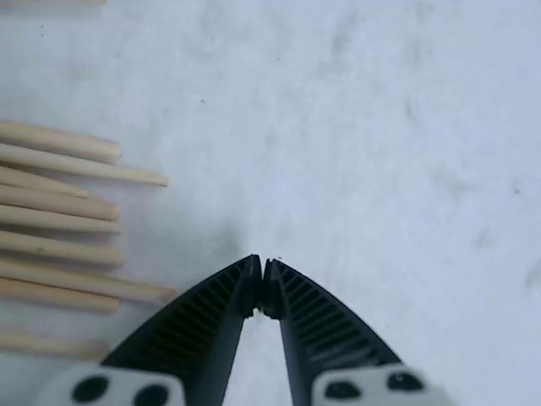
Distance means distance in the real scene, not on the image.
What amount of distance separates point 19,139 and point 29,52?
0.099 ft

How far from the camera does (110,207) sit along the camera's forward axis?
131 mm

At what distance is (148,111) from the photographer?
13.9cm

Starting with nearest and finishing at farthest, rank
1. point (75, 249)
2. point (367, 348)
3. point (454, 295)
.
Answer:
1. point (367, 348)
2. point (75, 249)
3. point (454, 295)

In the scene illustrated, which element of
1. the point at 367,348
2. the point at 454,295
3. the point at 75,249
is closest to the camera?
the point at 367,348

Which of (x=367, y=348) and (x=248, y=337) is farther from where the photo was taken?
(x=248, y=337)

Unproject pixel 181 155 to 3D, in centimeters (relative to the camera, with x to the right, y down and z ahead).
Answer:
(-3.1, -1.5, 14.2)

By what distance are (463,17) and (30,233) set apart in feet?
0.66

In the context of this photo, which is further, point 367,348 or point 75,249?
point 75,249

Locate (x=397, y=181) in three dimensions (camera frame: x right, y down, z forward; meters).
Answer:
(0.058, -0.007, 0.169)

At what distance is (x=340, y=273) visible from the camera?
0.521 ft

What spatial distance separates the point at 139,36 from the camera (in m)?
0.14

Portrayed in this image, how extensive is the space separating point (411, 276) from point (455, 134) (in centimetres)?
6.7

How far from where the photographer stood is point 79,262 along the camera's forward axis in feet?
0.42

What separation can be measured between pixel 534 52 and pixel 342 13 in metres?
0.11

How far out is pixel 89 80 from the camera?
133 mm

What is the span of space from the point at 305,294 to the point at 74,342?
0.258 feet

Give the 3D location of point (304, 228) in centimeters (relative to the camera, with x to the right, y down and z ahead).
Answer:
(1.6, 1.3, 15.5)

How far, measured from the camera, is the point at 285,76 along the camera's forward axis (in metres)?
0.15

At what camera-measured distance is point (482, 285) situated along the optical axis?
6.96 inches

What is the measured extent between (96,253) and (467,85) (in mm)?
173

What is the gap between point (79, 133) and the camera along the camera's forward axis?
0.13 m

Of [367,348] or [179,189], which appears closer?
[367,348]
